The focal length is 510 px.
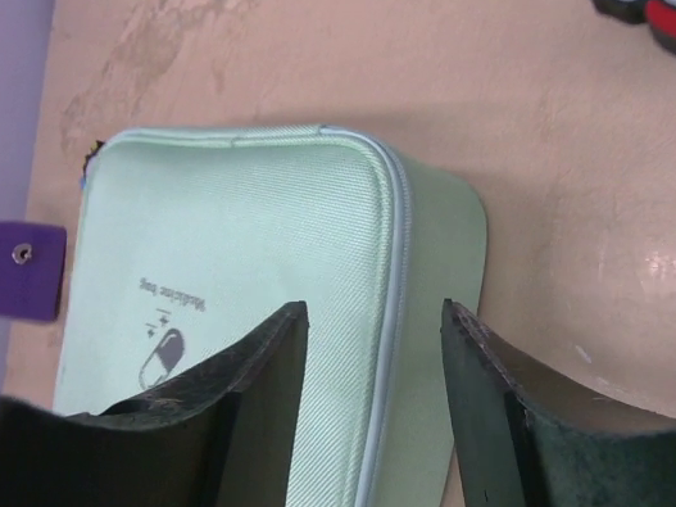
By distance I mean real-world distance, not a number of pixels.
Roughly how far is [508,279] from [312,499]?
0.136m

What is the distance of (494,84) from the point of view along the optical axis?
0.263 metres

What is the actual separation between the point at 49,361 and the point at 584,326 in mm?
563

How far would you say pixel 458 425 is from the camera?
0.116m

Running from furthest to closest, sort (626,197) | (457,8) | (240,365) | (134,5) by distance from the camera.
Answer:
(134,5) → (457,8) → (626,197) → (240,365)

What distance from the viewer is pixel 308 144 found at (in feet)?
0.717

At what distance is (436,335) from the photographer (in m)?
0.215

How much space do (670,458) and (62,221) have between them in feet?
2.137

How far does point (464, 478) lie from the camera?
110 millimetres

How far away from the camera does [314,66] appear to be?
35.4 cm

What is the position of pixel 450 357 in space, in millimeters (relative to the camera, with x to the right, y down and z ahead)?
(29, 26, 127)

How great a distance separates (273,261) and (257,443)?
5.19 inches

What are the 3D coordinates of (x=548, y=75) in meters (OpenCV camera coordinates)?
(0.105, -0.089, 0.244)

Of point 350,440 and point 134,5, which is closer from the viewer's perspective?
point 350,440

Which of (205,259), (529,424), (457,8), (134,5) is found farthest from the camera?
(134,5)

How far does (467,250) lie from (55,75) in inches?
24.78

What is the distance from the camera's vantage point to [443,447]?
0.237 m

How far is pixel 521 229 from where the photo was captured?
0.245 metres

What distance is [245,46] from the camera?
1.338 ft

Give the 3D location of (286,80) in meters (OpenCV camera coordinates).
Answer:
(-0.037, -0.126, 0.371)

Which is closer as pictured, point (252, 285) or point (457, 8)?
point (252, 285)

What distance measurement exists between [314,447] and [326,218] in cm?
9.0
